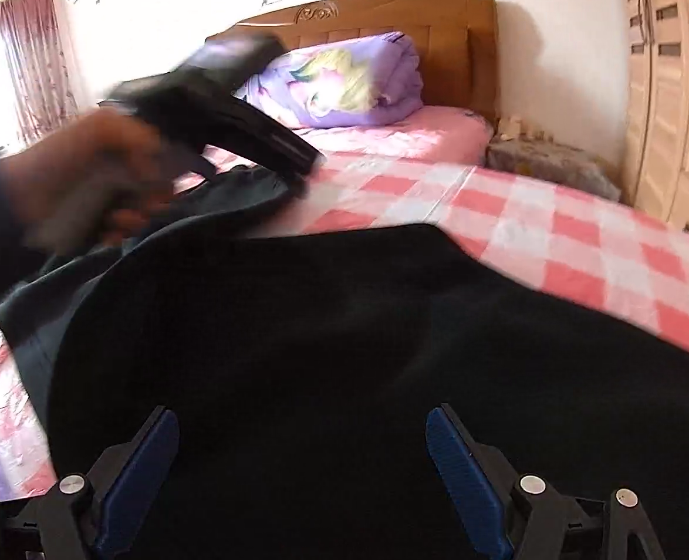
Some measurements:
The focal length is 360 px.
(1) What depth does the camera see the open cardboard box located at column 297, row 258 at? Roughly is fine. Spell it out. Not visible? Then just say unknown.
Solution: unknown
(2) How far is the purple quilt located at column 342, row 80 from where the picture was taken? Roughly is fine. Spell it out. Not visible? Then just say unknown.
Solution: one thousand one hundred three millimetres
